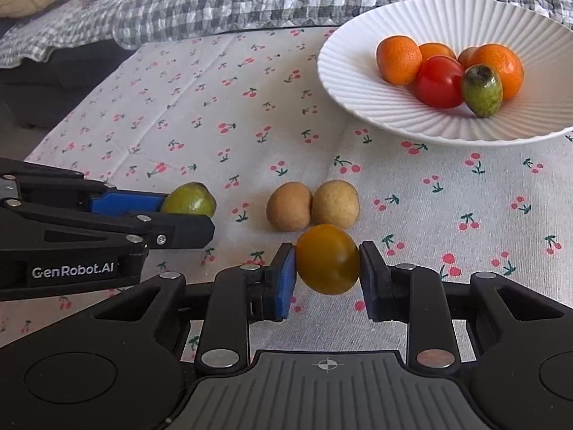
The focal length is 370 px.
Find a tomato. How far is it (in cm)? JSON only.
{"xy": [439, 80], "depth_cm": 24.2}
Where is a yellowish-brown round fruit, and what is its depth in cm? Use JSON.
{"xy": [288, 209], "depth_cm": 20.1}
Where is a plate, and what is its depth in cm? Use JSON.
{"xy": [564, 87], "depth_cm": 22.0}
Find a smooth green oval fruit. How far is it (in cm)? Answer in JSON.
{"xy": [482, 89], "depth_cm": 21.4}
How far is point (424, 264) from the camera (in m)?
0.18
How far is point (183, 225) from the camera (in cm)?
17.5
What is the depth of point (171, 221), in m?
0.17
